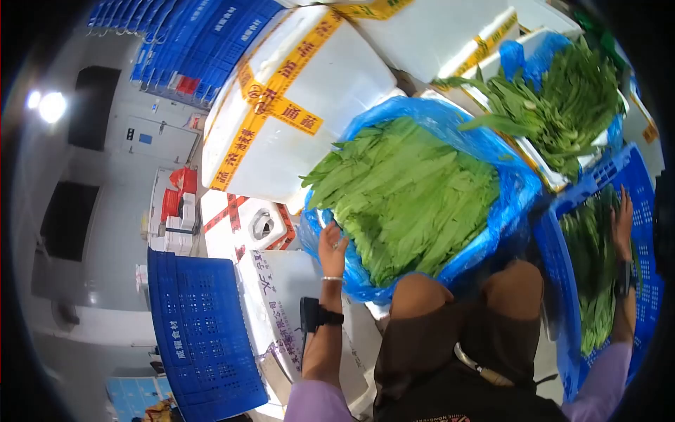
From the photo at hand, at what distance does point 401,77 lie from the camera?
69.4 cm

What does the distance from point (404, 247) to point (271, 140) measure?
0.463 m

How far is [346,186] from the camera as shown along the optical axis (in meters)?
0.646

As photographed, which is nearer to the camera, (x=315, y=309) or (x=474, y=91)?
(x=315, y=309)

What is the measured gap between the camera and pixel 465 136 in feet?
1.435

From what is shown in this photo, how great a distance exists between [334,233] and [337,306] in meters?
0.189

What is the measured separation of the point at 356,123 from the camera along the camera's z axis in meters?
0.582

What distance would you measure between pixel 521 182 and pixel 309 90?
0.570 m

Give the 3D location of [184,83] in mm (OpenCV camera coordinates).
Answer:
(-1178, -1058, 1040)

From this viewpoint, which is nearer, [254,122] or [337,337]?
[337,337]

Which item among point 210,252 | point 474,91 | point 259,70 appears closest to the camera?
point 259,70

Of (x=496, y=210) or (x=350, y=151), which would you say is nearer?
(x=496, y=210)

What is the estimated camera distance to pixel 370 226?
25.14 inches

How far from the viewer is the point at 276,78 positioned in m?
0.402

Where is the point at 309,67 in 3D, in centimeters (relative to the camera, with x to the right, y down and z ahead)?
(-7.3, -37.3, 41.4)

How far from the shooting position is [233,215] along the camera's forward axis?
95.6cm

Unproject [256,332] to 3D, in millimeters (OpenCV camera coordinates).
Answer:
(-256, 327, 562)

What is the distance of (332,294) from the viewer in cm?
43.8

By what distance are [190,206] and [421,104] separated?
10.937 feet

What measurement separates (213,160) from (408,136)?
540mm

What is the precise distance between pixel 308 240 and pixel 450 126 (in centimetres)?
59.3

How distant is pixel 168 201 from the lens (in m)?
3.254

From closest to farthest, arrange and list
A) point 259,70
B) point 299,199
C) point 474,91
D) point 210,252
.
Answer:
point 259,70, point 474,91, point 299,199, point 210,252
